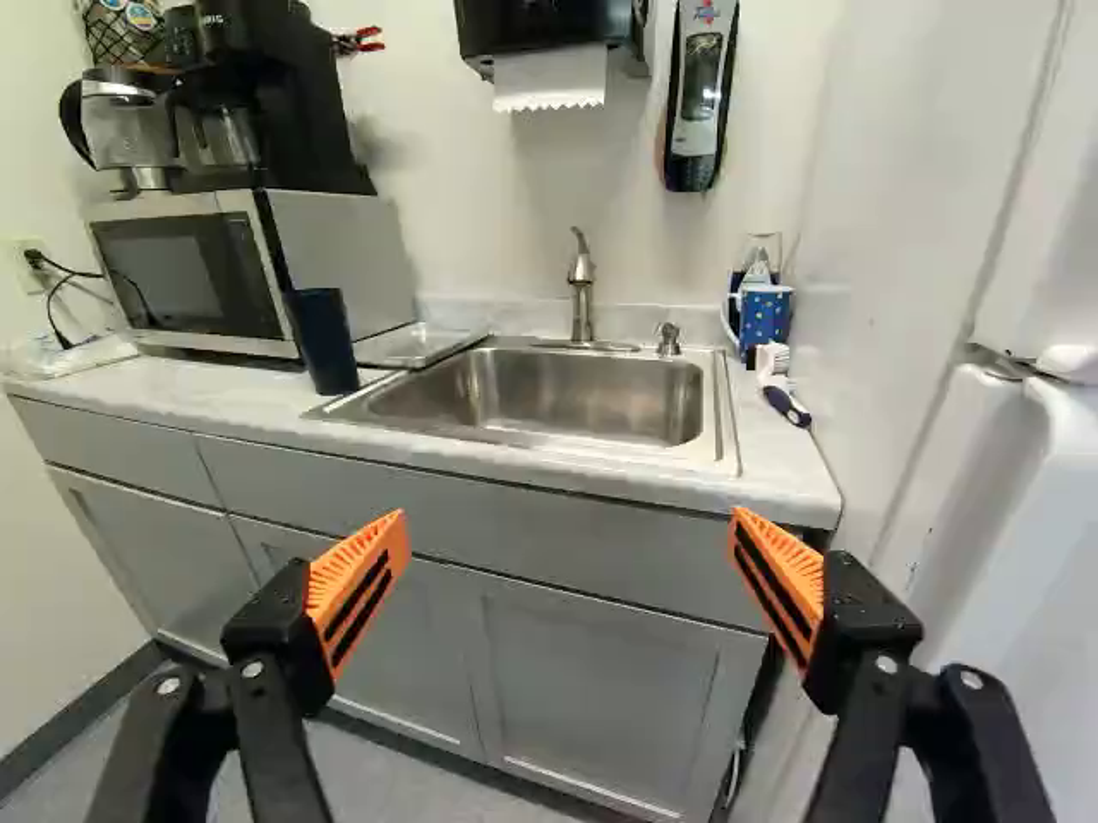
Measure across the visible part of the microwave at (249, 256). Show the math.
Actual size: about 30.0 cm
Endpoints: (249, 191), (249, 354)
Apparent size = 354 - 191 = 163 px
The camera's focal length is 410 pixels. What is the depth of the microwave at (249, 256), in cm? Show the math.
Distance from the camera = focal length * actual size / apparent size = 410 * 30.0 / 163 = 75.5 cm
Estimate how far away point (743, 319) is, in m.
0.77
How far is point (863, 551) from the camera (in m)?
0.34
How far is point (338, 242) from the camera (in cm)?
81.8
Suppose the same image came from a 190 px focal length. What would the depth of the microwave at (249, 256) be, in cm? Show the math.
Distance from the camera = focal length * actual size / apparent size = 190 * 30.0 / 163 = 35.0 cm
